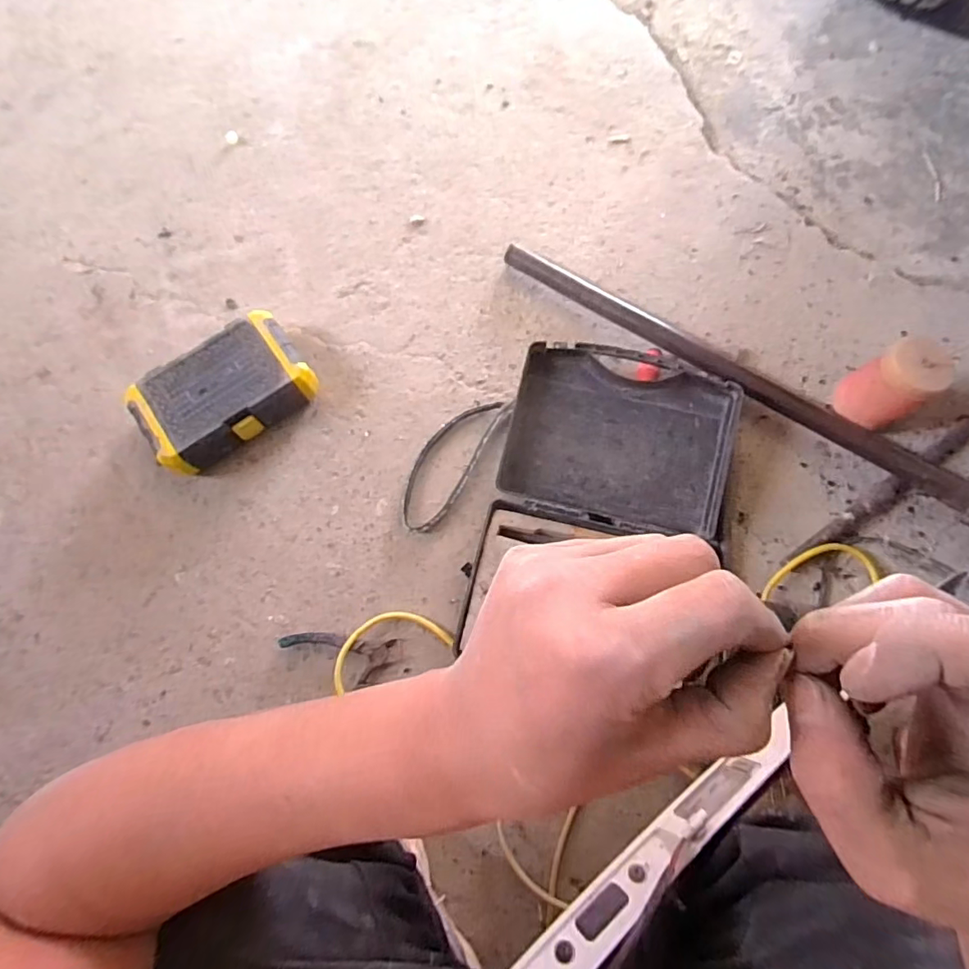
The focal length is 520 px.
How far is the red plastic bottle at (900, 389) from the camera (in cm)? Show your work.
Edge pixels: (842, 416), (946, 348)
Real span ≈ 17.2 cm
Apparent span = sqrt((946 - 842)^2 + (416 - 348)^2) = 124 px
Depth = focal length * real span / apparent span = 520 * 17.2 / 124 = 72.1 cm
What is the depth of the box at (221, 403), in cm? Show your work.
Edge pixels: (148, 441), (293, 348)
Real span ≈ 25.3 cm
Apparent span = sqrt((293 - 148)^2 + (441 - 348)^2) = 172 px
Depth = focal length * real span / apparent span = 520 * 25.3 / 172 = 76.5 cm
